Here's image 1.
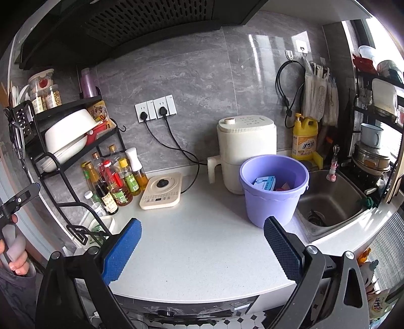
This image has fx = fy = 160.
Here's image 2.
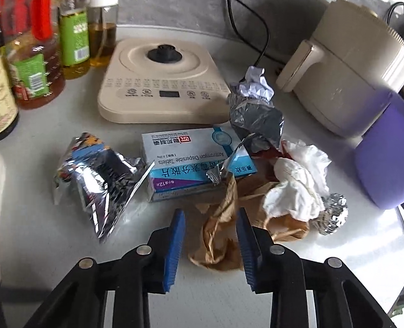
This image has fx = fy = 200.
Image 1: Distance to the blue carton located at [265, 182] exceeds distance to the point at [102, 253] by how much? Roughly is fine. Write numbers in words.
Thirty-eight centimetres.

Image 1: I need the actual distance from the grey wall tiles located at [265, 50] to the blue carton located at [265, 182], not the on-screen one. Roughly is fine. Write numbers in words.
Fifty-six centimetres.

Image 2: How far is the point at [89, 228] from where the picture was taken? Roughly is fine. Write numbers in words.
Fourteen centimetres.

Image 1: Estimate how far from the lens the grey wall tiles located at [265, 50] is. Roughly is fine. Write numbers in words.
Forty-eight centimetres.

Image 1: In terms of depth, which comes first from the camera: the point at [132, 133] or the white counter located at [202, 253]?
The white counter located at [202, 253].

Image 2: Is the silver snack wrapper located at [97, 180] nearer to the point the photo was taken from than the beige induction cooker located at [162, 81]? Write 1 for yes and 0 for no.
1

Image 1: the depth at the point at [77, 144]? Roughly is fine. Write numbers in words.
Thirty-four centimetres.

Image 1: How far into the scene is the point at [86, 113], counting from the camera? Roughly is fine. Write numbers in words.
Thirty-six centimetres.

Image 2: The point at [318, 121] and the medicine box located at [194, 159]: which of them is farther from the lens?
The point at [318, 121].

